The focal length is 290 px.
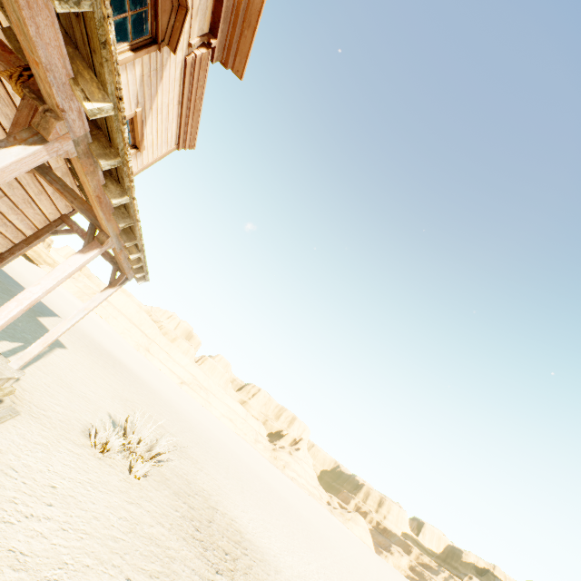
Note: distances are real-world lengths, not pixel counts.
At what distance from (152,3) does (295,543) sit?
18.7 m

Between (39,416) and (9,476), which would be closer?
(9,476)

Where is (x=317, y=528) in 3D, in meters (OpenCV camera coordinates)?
(2.44, 21.74, 26.50)

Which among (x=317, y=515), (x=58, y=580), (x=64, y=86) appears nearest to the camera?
(x=64, y=86)

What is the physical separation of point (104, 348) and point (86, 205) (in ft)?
91.8

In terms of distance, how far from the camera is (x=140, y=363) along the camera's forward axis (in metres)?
48.9

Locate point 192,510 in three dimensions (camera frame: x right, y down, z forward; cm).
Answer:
(-253, 570, 752)

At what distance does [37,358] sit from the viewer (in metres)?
9.13

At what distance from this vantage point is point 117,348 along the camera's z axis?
40.8 meters

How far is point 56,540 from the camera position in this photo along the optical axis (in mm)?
3426

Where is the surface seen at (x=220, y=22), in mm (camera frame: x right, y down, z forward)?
(-1320, -5032, 5449)

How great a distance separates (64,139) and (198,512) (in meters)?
8.90

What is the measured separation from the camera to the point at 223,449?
26.5 meters

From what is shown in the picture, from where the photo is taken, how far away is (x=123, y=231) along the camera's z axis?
4578 millimetres

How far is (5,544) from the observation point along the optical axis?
2916 millimetres

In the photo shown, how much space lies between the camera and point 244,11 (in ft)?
18.0

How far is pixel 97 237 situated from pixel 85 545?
4.14 metres

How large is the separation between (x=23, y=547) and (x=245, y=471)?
80.4ft

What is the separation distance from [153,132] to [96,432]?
6.85 meters

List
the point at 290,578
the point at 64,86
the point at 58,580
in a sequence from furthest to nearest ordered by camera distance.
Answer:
1. the point at 290,578
2. the point at 58,580
3. the point at 64,86

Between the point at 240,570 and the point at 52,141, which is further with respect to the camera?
the point at 240,570

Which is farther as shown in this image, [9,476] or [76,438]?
[76,438]

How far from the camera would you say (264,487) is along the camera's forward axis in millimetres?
24578
